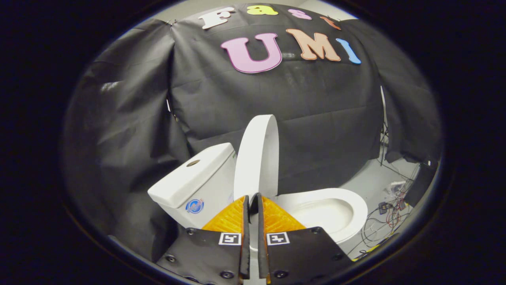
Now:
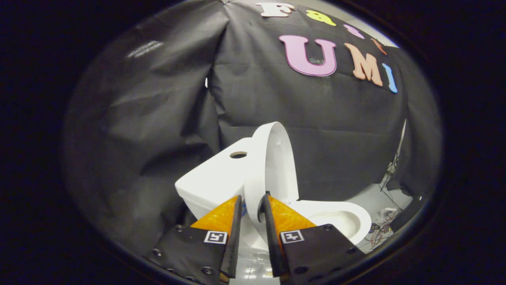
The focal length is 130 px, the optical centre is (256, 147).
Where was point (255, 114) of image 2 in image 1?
[217, 124]
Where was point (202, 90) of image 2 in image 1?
[164, 115]
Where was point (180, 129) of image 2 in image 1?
[149, 152]
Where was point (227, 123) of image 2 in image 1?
[195, 138]
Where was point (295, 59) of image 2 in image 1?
[239, 61]
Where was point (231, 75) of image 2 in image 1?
[187, 94]
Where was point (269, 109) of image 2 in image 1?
[228, 116]
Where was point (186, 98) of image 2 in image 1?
[150, 126]
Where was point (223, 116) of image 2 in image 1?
[189, 133]
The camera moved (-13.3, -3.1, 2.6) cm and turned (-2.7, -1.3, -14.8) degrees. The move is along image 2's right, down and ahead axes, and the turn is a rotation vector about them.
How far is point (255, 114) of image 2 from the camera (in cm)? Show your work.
Match in image 1: (217, 124)
Lens distortion: too large to triangulate
Depth ≈ 59.3 cm
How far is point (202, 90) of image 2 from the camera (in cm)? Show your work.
Match in image 1: (164, 115)
Lens distortion: too large to triangulate
Depth ≈ 43.9 cm
